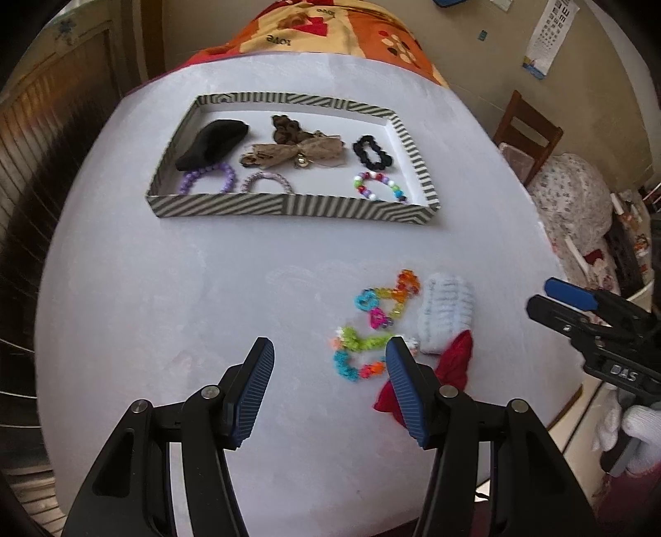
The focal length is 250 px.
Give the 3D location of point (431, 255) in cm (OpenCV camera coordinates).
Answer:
(12.1, -2.6, 28.8)

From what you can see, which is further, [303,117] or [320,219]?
[303,117]

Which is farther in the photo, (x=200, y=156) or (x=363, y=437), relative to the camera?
(x=200, y=156)

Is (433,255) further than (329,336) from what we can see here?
Yes

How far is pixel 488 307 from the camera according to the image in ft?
0.916

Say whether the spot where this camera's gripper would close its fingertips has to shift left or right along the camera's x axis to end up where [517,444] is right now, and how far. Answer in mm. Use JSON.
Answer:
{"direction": "right", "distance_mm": 54}

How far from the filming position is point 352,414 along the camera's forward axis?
19.8 cm

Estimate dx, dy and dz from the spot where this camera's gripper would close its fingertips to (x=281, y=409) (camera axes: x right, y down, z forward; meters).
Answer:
(-0.040, 0.075, 0.058)

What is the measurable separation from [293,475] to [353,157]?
0.377 m

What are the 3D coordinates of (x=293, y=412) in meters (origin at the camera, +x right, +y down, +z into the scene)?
(-0.031, 0.113, 0.189)

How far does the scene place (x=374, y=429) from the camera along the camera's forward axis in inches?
7.71

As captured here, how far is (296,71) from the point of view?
34.7cm

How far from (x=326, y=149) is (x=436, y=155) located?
223 mm

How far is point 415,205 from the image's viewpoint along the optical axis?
26.3 cm

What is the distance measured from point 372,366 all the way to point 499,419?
149mm

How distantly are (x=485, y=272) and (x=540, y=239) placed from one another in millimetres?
249

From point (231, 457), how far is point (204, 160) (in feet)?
0.959

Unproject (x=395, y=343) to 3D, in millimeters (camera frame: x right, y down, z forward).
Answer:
(29, 30, 109)

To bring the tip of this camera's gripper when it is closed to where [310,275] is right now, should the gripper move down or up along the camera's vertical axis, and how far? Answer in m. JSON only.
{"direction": "up", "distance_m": 0.036}

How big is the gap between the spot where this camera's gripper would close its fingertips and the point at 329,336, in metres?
0.094

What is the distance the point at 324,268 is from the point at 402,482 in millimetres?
229

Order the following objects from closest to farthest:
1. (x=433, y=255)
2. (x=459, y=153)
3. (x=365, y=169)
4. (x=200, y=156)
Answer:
(x=200, y=156)
(x=433, y=255)
(x=365, y=169)
(x=459, y=153)

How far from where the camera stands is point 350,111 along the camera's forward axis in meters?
0.357

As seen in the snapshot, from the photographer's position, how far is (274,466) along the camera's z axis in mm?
165

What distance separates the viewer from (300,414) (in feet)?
0.622

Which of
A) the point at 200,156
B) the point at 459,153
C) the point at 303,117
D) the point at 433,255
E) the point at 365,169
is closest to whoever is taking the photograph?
the point at 200,156

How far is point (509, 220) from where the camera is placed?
1.226ft
